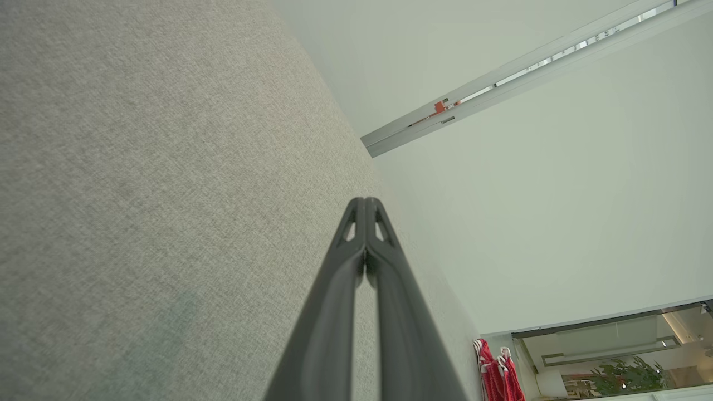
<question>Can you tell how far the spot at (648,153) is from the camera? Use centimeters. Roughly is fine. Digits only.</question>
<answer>64</answer>
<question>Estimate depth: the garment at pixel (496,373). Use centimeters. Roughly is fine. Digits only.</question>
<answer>50</answer>
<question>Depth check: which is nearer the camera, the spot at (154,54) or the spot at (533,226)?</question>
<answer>spot at (154,54)</answer>
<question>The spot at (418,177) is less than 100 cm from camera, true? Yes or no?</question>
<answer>Yes</answer>
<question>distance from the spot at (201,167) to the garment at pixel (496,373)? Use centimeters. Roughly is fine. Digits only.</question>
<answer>61</answer>
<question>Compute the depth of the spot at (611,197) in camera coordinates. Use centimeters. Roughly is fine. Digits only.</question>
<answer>72</answer>
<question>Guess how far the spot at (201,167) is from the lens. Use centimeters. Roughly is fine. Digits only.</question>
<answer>17</answer>
